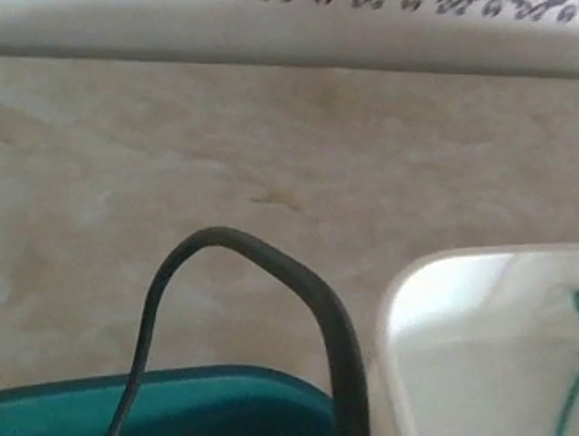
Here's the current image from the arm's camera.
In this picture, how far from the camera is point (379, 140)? ~0.427 meters.
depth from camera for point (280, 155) ~0.404 meters.
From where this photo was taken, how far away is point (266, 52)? ~0.467 meters.
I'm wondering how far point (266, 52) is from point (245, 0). ~0.040 meters.
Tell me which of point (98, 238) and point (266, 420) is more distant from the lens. Point (98, 238).
